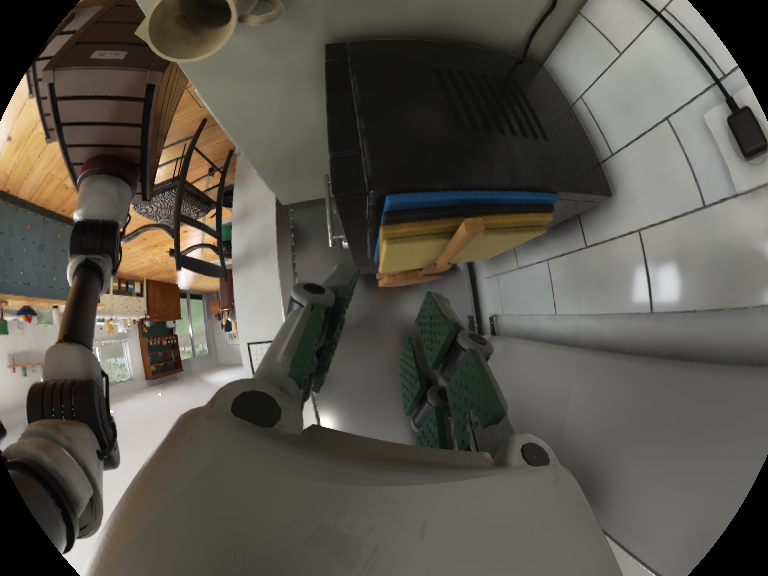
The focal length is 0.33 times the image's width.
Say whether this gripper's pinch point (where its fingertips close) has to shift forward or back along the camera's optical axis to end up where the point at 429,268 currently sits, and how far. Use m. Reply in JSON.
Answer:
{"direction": "forward", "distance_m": 0.240}

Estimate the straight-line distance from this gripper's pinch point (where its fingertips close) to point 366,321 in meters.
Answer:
0.603

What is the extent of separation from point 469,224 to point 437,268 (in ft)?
0.678

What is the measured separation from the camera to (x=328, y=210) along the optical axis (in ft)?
1.608

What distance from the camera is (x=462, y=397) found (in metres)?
0.074

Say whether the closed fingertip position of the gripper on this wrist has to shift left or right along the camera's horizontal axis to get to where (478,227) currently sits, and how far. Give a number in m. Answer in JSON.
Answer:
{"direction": "right", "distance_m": 0.072}

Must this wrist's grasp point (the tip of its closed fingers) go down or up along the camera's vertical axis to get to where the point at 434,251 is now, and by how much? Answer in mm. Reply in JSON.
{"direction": "up", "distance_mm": 65}

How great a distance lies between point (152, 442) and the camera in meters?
1.507

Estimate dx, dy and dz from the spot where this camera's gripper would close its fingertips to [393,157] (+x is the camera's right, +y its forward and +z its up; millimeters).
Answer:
(10, 71, 136)

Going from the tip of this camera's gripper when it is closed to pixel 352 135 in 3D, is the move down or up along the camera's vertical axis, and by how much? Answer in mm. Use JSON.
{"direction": "up", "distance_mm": 161}

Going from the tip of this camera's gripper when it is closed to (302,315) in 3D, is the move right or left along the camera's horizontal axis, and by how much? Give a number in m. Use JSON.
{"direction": "left", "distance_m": 0.021}

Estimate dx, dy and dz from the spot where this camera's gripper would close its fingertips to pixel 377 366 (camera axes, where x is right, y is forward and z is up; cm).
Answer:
(-1.7, 58.6, -20.6)

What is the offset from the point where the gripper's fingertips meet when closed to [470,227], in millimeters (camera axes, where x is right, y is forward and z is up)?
(66, 47, 68)

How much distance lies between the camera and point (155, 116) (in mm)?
253

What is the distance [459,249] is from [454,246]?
0.58 inches

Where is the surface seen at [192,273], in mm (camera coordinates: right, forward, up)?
(-4086, 4301, 309)

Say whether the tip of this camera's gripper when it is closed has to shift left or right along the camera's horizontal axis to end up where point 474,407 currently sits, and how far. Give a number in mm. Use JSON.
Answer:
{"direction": "right", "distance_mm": 28}

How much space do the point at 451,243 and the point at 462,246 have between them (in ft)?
0.039

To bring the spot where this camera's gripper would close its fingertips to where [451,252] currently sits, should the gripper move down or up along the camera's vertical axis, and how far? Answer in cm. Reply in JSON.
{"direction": "up", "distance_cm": 5.9}

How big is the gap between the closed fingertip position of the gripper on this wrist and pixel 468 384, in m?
0.061
